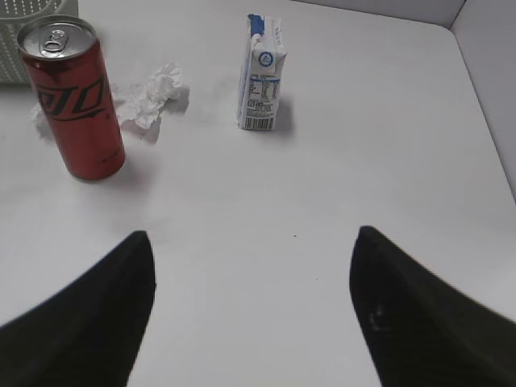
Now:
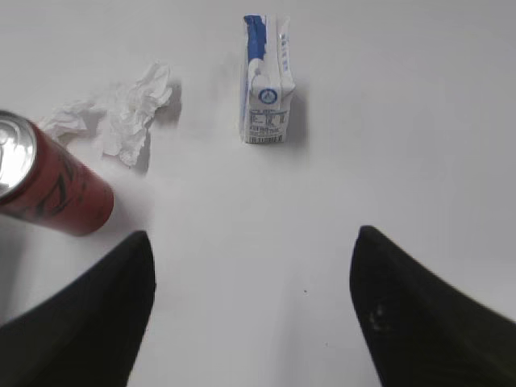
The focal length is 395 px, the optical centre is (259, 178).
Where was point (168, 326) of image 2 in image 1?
[164, 261]
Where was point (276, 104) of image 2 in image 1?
[271, 67]
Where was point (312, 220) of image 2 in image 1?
[300, 185]
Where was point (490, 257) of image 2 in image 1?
[459, 221]
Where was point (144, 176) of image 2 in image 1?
[153, 146]
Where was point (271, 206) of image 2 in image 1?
[263, 174]
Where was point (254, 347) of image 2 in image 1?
[248, 282]
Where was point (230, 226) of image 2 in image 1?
[227, 186]
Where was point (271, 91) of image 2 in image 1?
[268, 54]
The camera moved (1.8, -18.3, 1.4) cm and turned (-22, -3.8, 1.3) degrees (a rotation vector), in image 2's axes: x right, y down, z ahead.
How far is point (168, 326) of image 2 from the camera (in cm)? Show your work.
In image 1: (164, 261)
Lens distortion: small
With the camera's turn undone = (164, 261) rotated by (22, 3.8, -1.3) degrees = (192, 109)
Shift in y = 109 - 326 = -217 px
Pixels from centre = 109 - 178 = -69 px
Depth = (focal length · move down - pixels from centre · move ahead) / shift = (395 · (-18.3) - (-69) · 1.4) / (-217) = (-7228.5 - (-96.6)) / (-217) = -7131.9 / (-217) = 32.9 cm
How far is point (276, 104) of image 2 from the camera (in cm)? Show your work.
In image 1: (271, 67)
Lens distortion: small
With the camera's turn undone = (271, 67) rotated by (22, 3.8, -1.3) degrees = (298, -129)
Shift in y = -129 - 104 = -233 px
Pixels from centre = -129 - 178 = -307 px
Depth = (focal length · move down - pixels from centre · move ahead) / shift = (395 · (-18.3) - (-307) · 1.4) / (-233) = (-7228.5 - (-429.8)) / (-233) = -6798.7 / (-233) = 29.2 cm
